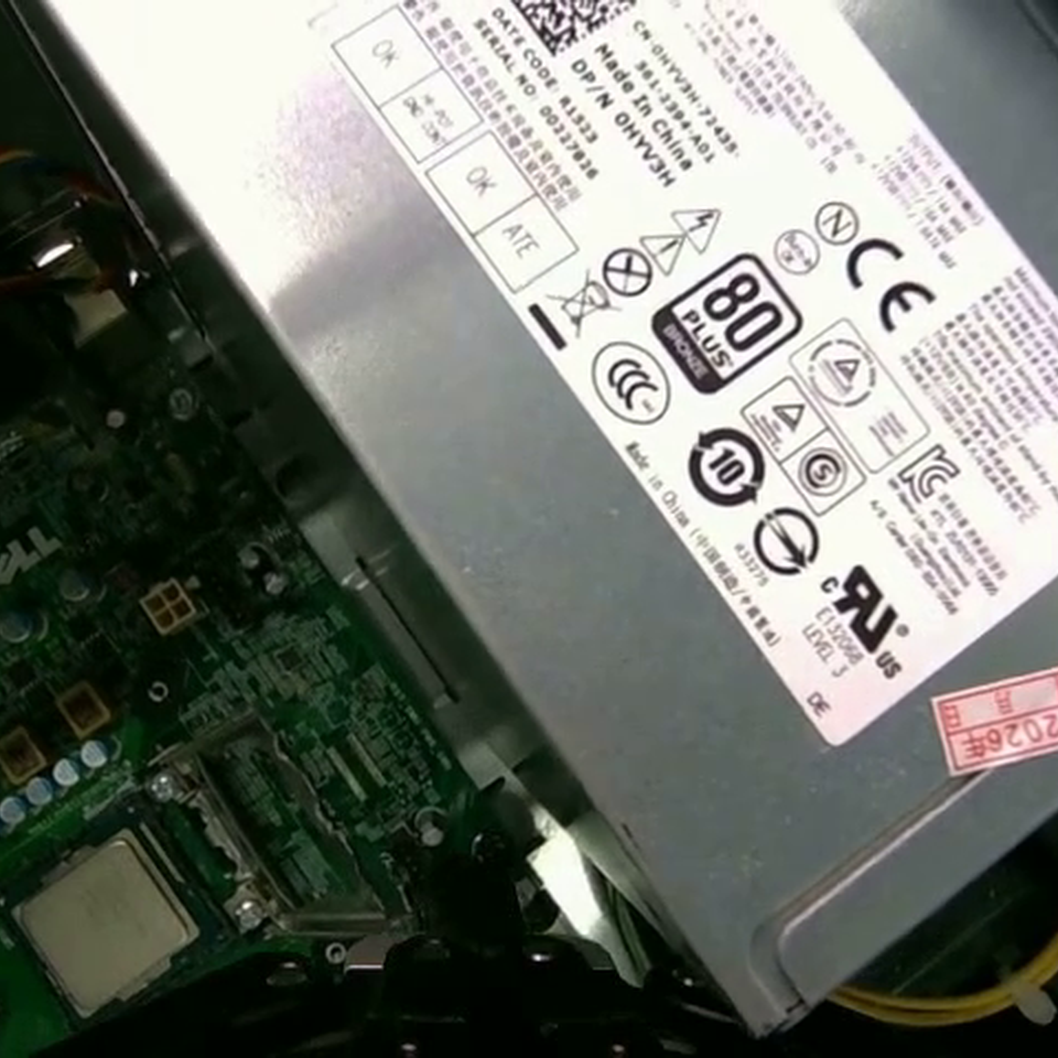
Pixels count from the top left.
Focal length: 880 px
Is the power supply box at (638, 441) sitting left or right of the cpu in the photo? Right.
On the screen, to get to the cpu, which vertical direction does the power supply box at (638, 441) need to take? Down.
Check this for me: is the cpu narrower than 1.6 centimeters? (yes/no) No.
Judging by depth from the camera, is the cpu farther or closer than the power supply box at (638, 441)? Farther.
